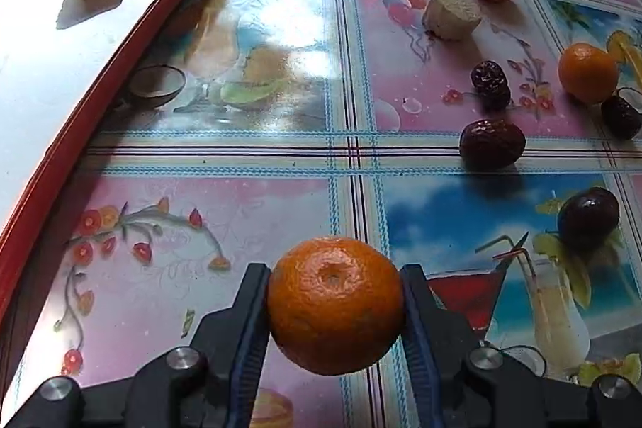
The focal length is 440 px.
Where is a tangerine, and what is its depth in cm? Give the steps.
Position in the image: (333, 290)
Endpoints: (267, 305), (403, 305)
Apparent size = 403 − 267 = 136 px
Actual size ≈ 3.3 cm
Depth = focal length × actual size / apparent size = 440 × 3.3 / 136 = 10.7 cm
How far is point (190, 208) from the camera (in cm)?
16.5
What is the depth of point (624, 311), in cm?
15.6
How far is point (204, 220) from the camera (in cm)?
16.3
